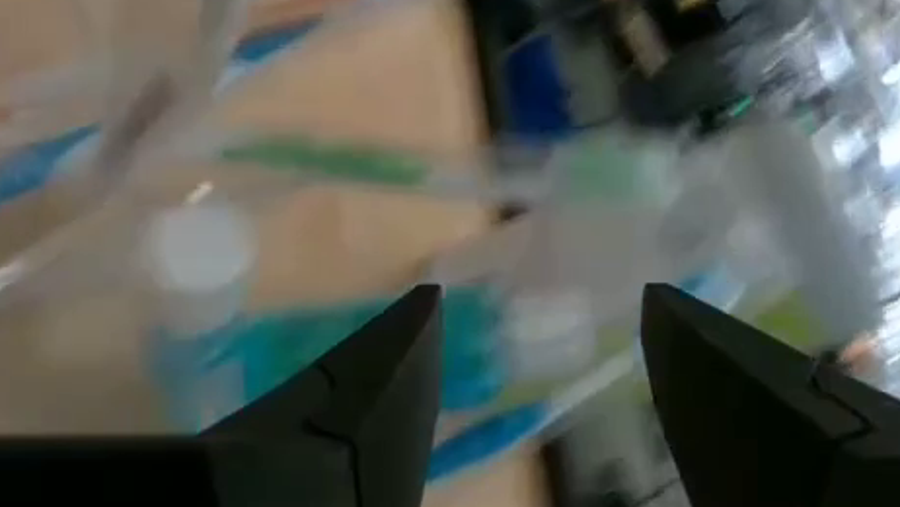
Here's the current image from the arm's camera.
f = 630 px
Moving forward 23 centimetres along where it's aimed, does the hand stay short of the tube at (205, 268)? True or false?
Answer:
False
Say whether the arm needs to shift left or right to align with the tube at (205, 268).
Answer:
left
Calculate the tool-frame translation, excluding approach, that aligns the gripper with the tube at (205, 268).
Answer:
Left 10.9 centimetres, down 4.6 centimetres
